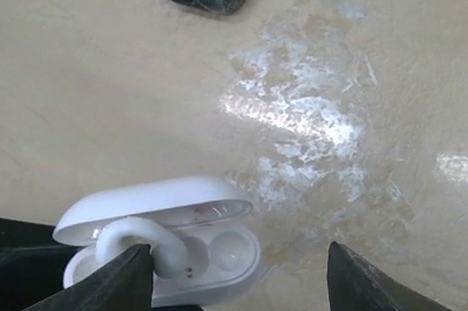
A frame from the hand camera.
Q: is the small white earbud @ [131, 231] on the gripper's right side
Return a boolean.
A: False
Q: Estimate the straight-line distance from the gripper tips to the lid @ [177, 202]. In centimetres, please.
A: ~2.5 centimetres.
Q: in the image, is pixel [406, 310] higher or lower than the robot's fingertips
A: Lower.
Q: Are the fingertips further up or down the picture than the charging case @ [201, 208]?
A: Down.
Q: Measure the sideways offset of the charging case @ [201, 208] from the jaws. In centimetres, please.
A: Left by 1.2 centimetres.
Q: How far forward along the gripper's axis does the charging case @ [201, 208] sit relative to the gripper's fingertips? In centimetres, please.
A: ~1.5 centimetres.
